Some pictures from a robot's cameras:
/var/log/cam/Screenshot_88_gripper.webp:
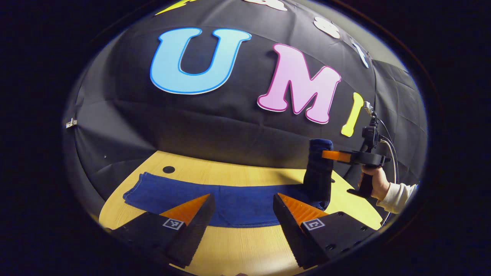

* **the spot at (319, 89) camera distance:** 40.8 cm
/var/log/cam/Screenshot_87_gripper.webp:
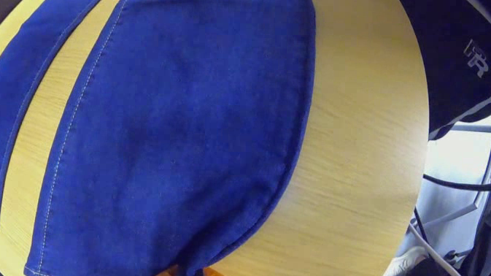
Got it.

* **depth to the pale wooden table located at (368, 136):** 14.8 cm
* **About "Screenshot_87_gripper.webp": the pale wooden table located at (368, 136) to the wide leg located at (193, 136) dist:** 12.1 cm
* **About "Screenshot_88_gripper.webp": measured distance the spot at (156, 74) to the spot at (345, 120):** 89.7 cm
